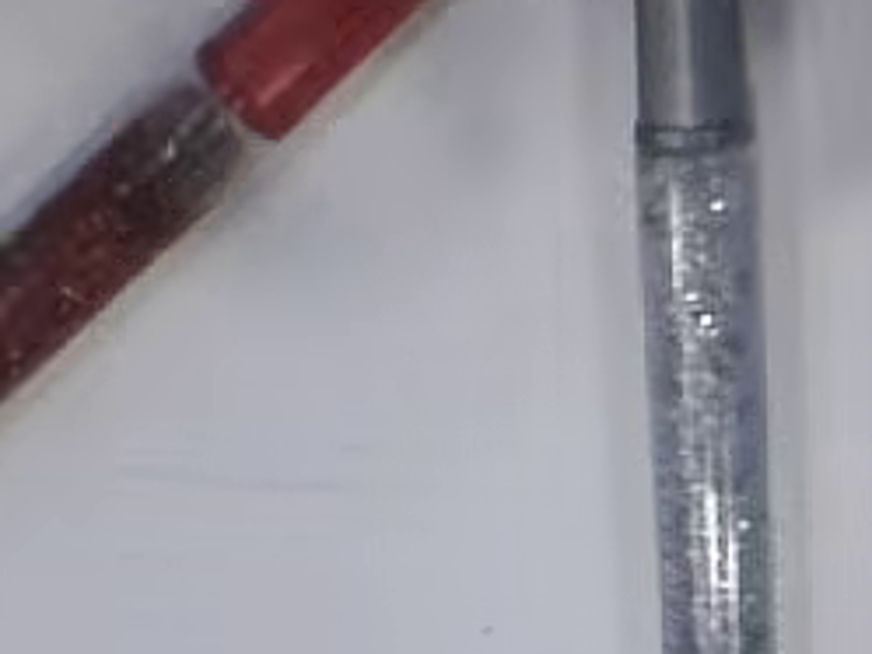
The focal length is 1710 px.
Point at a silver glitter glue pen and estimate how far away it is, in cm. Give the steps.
Position in the image: (695, 117)
Opposite edges: (649, 365), (761, 359)
Apparent size = √((761 - 649)² + (365 - 359)²) = 112 px
Real size ≈ 1.4 cm
Depth = focal length × real size / apparent size = 1710 × 1.4 / 112 = 21.4 cm
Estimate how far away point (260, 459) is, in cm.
23.1
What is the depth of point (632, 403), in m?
0.222
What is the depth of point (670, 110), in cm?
19.9
